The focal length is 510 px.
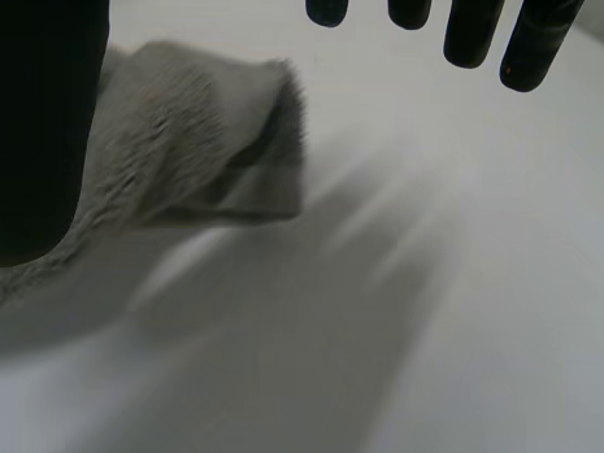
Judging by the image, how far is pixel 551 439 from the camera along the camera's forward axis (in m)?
0.199

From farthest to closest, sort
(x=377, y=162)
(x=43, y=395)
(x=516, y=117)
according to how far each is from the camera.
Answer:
(x=516, y=117), (x=377, y=162), (x=43, y=395)

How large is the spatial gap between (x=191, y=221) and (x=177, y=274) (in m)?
0.026

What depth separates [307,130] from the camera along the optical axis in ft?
0.916

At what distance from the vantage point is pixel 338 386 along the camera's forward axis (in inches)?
7.26

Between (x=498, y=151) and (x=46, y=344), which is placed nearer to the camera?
(x=46, y=344)

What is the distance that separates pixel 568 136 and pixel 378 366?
11.03 inches

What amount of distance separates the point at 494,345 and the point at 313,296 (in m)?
0.083

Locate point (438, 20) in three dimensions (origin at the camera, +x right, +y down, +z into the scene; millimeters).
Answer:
(122, -185, 447)

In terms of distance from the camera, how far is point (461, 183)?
293 mm

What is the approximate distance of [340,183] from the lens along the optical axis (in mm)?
259

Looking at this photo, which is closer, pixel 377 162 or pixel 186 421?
pixel 186 421

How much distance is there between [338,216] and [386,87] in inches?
5.37

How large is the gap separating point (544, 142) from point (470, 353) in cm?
21.2

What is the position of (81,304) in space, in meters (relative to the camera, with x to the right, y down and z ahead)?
(-0.074, 0.026, 0.174)

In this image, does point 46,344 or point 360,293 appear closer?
point 46,344

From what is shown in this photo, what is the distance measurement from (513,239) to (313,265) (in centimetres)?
12.3

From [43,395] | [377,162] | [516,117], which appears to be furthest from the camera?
[516,117]

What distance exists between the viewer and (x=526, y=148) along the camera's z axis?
345 millimetres

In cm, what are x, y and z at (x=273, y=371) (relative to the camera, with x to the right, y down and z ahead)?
(-1.0, 5.0, 18.0)

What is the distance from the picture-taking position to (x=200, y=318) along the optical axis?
184 millimetres

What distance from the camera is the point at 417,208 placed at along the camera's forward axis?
26.5cm

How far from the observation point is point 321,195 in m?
0.248
